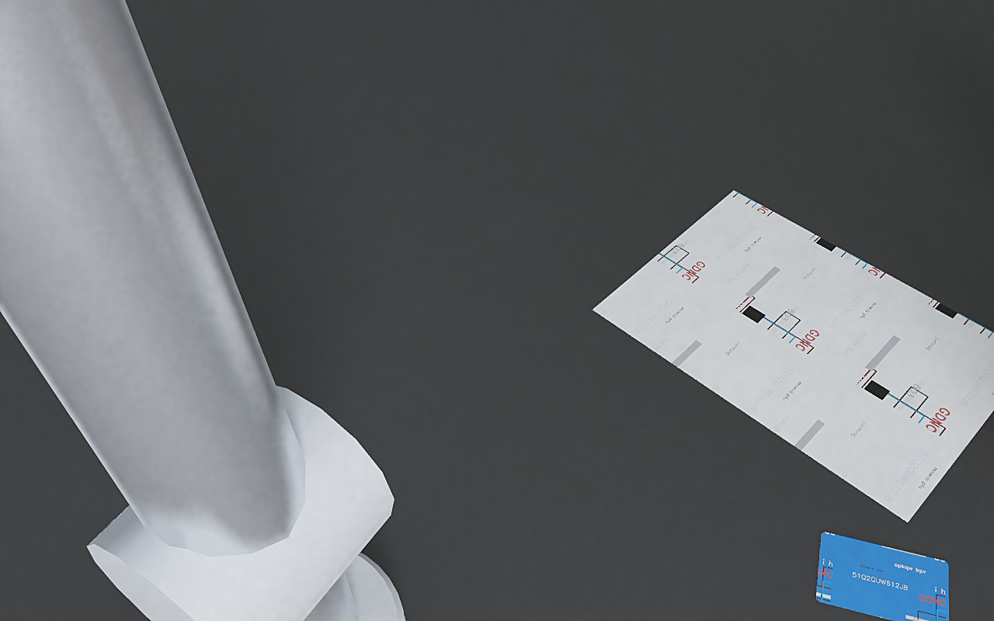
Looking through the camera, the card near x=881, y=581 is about 657mm away.
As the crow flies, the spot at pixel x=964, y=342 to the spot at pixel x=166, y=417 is 669mm.
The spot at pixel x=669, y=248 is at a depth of 872mm.
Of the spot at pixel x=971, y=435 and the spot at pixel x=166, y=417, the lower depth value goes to the spot at pixel x=166, y=417.
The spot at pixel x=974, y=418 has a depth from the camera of 743mm.
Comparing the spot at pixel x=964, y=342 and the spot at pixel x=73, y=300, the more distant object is the spot at pixel x=964, y=342.
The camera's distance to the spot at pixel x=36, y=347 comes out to 340mm.
